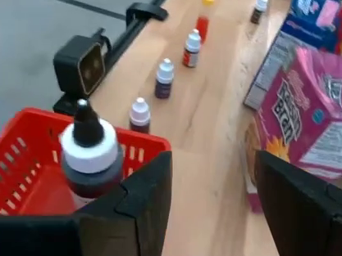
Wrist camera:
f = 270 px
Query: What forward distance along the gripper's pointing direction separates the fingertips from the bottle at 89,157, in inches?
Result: 0.8in
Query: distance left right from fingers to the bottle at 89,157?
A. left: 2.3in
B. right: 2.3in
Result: A
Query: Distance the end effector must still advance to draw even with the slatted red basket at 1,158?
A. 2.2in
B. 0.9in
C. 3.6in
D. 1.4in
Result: A
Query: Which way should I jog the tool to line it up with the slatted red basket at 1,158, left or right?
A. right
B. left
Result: B
